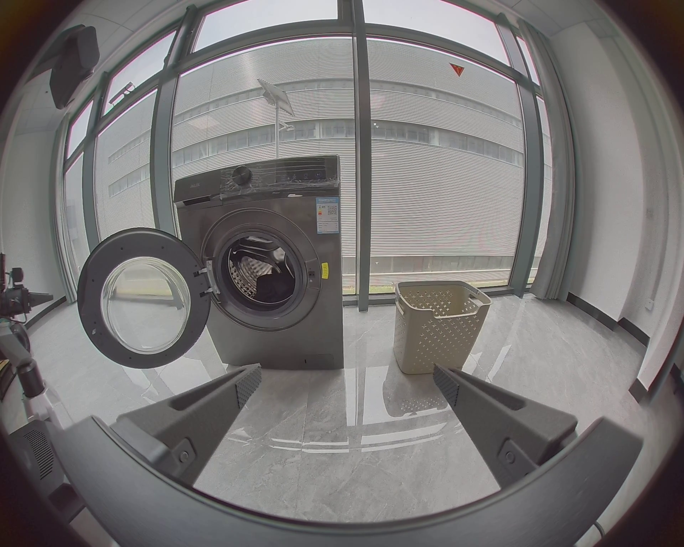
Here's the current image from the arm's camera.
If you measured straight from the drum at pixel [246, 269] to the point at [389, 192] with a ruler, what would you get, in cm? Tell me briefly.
distance from the drum at pixel [246, 269] to the point at [389, 192] is roughly 91.1cm
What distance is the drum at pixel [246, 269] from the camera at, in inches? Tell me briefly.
From the lens, the drum at pixel [246, 269] is about 25.0in away.
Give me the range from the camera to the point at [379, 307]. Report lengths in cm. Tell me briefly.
In camera coordinates, the point at [379, 307] has a depth of 128.2cm.
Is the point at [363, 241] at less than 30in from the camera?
No.
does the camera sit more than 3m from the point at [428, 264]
No.
